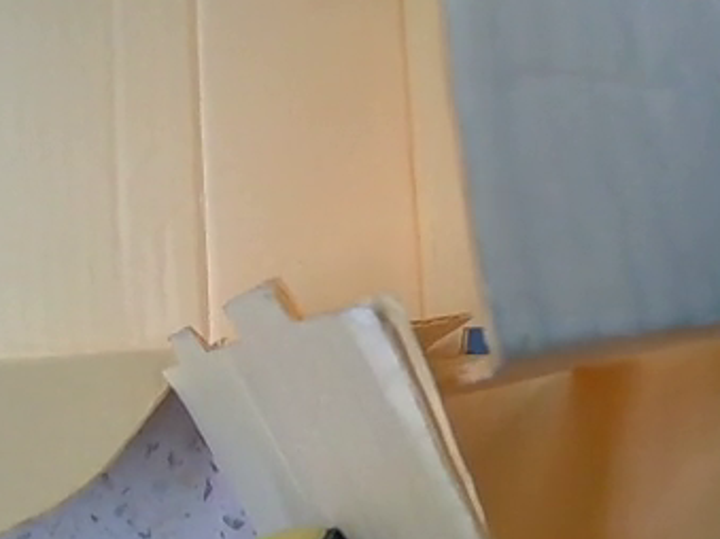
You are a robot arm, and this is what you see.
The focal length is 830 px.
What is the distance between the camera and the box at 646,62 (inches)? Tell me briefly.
The distance between the lens and the box at 646,62 is 2.0 inches.

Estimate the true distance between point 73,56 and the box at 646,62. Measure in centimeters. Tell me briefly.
The segment joining point 73,56 and the box at 646,62 has a length of 12.9 centimeters.

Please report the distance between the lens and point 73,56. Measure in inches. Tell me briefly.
The distance from the camera to point 73,56 is 6.2 inches.

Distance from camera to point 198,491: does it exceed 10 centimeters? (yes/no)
Yes.

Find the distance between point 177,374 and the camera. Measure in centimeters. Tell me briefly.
Seen from the camera, point 177,374 lies at a depth of 13.9 centimeters.

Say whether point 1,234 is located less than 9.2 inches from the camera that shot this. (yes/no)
Yes.

